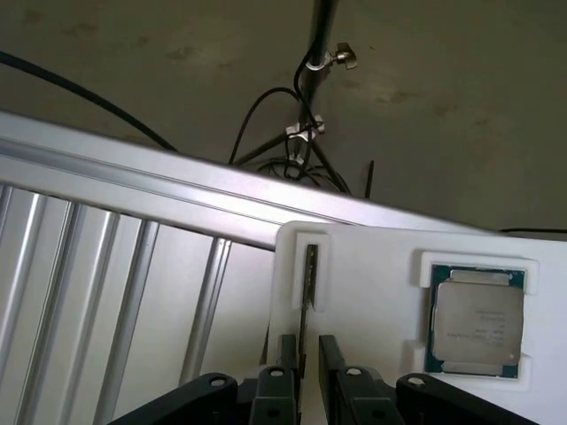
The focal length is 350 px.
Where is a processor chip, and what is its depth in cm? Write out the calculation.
Location: (477, 303)
Edges: (471, 374), (479, 268)
Size in the image = √((479 − 471)² + (374 − 268)²) = 106 px
Actual size ≈ 5.1 cm
Distance = focal length × actual size ÷ size in the image = 350 × 5.1 ÷ 106 = 16.8 cm
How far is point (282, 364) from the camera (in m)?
0.116
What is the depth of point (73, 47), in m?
1.039
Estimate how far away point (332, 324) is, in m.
0.177
